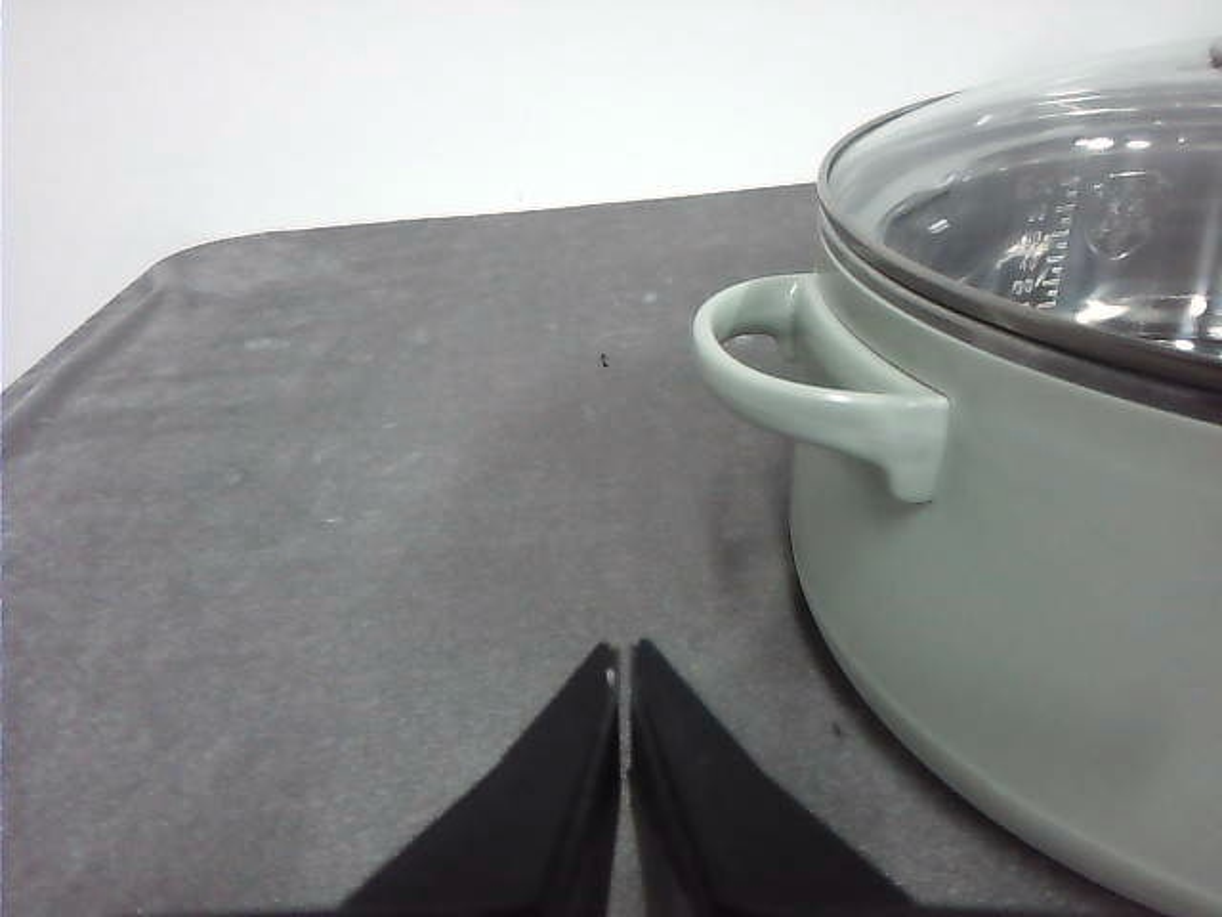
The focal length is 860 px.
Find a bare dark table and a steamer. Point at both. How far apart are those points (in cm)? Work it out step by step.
Bare dark table: at (342, 497), depth: about 38.6 cm
Steamer: at (1032, 574), depth: about 16.9 cm
Offset in the image plane: about 20.7 cm
Depth offset = 38.6 - 16.9 = 21.7 cm
Straight-line distance = sqrt(offset in the image plane^2 + depth offset^2) = sqrt(20.7^2 + 21.7^2) = 30.0 cm
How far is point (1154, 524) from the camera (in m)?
0.146
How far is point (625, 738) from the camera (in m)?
0.114
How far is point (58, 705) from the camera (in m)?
0.294
